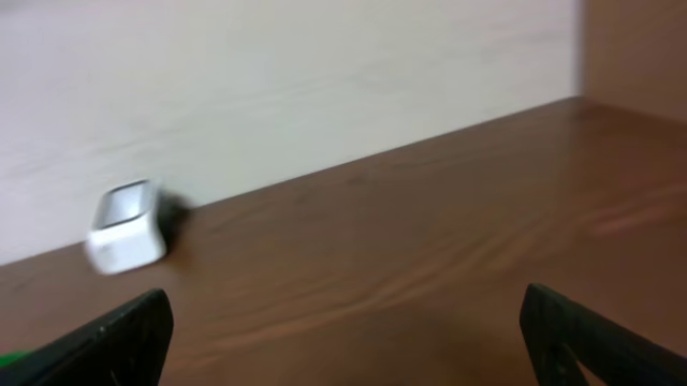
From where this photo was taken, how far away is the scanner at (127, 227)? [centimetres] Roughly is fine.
About 46 cm.

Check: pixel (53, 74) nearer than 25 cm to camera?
No.

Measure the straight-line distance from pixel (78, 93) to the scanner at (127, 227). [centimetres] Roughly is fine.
About 22 cm.

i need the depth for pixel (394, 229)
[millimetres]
About 419 mm.

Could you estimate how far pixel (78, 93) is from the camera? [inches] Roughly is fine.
About 20 in.

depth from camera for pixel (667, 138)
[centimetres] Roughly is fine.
About 44 cm.

